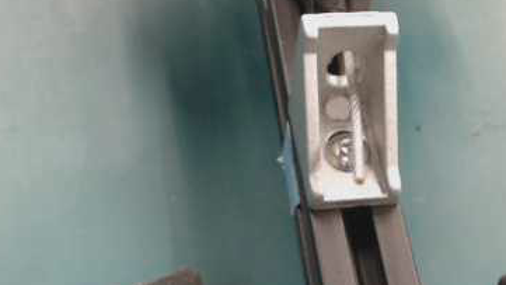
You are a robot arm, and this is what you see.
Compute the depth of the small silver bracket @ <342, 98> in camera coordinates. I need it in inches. roughly 7.2 inches
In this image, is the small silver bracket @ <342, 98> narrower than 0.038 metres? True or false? true
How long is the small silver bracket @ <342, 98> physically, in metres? roughly 0.037 metres
